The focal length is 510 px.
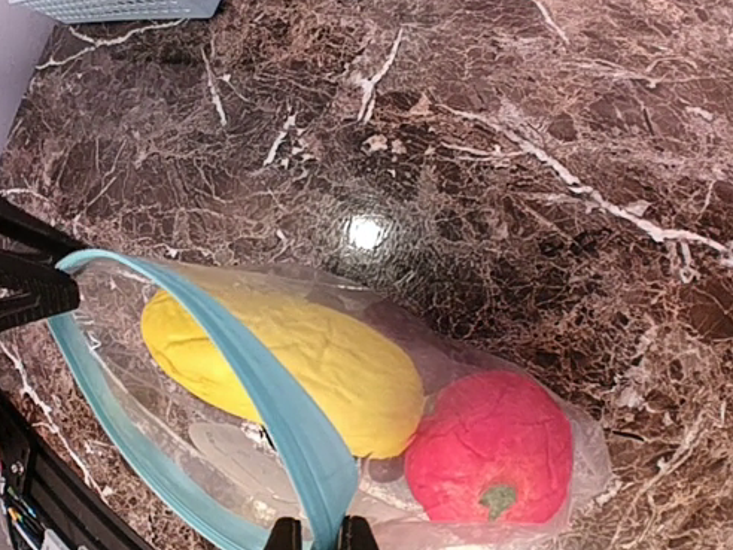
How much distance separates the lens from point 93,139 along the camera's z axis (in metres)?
0.418

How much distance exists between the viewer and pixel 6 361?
43.6 cm

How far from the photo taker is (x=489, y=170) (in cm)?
27.4

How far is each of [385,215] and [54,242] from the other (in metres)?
0.183

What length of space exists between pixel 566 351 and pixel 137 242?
0.314m

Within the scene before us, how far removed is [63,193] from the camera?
42.7cm

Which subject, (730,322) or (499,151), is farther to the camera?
(499,151)

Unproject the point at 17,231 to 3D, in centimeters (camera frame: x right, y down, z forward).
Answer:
(-12.5, -1.6, 15.3)

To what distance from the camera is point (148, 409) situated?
0.579 feet

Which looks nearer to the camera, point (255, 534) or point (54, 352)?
point (255, 534)

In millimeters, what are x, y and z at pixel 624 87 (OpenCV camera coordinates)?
(146, -104, 248)

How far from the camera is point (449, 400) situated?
0.164m

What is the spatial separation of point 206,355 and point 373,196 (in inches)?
6.30

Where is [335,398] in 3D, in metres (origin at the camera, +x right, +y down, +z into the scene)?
(-0.009, 0.037, 0.150)

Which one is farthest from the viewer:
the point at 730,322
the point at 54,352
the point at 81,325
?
the point at 54,352

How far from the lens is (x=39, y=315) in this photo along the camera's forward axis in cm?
16.3

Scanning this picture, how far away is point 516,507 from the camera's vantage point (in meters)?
0.147

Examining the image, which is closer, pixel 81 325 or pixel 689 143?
pixel 81 325

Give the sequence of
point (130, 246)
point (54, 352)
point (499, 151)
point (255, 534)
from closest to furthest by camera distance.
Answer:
point (255, 534)
point (499, 151)
point (130, 246)
point (54, 352)

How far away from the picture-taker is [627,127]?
0.807 feet

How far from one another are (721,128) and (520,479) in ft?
0.711

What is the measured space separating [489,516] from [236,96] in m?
0.322

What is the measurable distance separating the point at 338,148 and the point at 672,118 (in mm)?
200
